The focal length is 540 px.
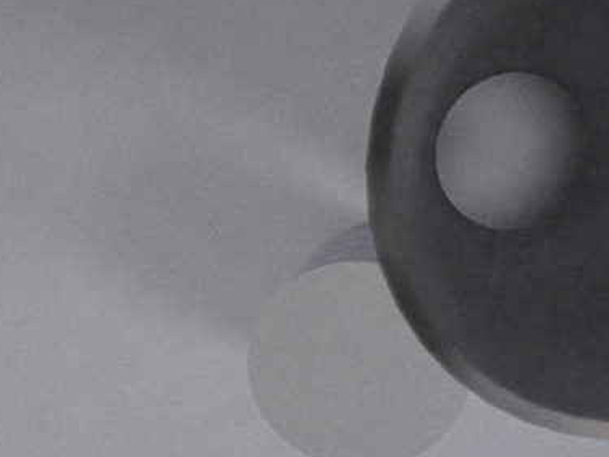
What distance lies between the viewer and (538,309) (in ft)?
0.35

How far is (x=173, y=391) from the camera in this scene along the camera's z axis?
0.652 ft

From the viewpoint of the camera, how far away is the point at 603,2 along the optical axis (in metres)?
0.10

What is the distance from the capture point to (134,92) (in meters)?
0.18

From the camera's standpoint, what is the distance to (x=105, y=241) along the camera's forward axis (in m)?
0.19

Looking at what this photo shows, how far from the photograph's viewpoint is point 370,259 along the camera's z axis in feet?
0.43

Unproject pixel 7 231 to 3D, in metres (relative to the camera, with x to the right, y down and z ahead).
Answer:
(-0.097, 0.002, 0.199)

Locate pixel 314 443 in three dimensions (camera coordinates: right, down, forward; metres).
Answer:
(0.003, 0.057, 0.139)

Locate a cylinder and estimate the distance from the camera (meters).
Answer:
[348,364], 0.133 meters

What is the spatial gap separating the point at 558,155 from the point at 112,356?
0.17 m

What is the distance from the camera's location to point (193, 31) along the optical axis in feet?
0.58

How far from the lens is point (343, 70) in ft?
0.56
